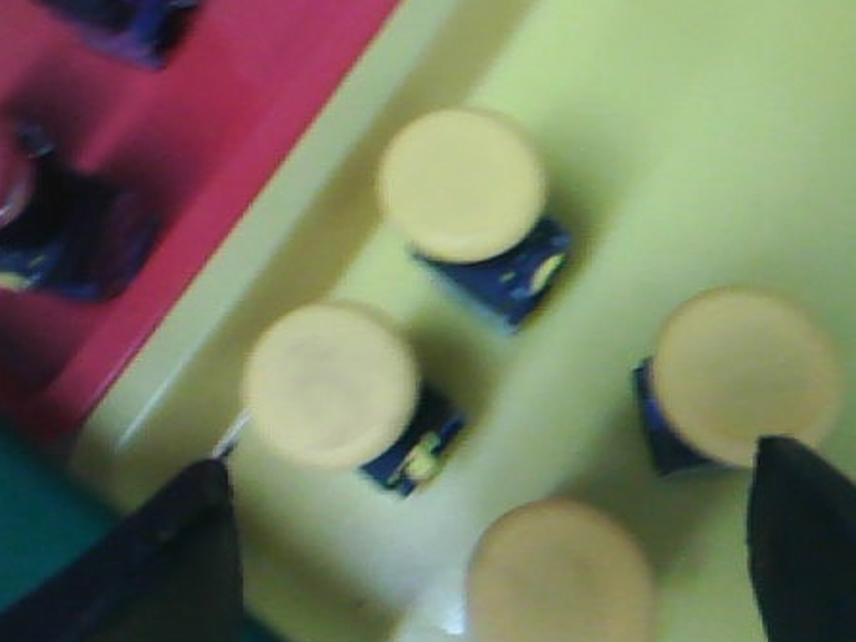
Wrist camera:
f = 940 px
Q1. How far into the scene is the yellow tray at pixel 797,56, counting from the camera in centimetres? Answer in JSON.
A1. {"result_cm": 29.5}

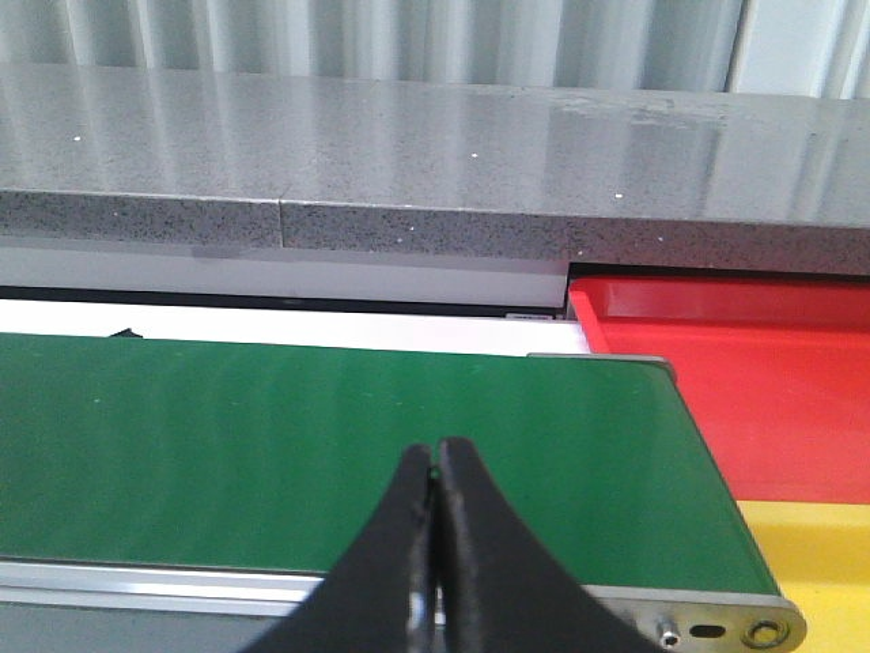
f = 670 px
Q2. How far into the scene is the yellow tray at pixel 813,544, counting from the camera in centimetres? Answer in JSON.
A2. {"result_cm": 31.4}

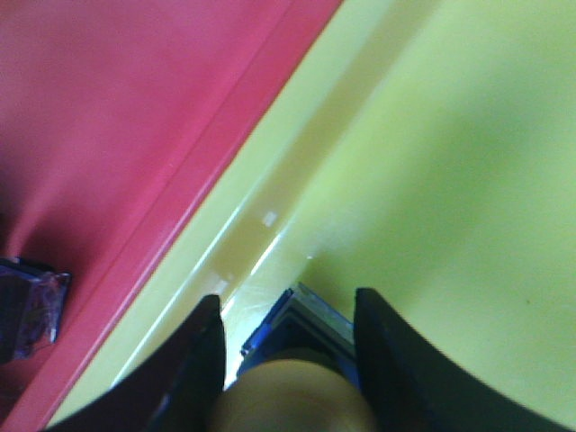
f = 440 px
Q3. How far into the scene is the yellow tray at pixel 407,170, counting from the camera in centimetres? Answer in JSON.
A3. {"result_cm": 17.6}

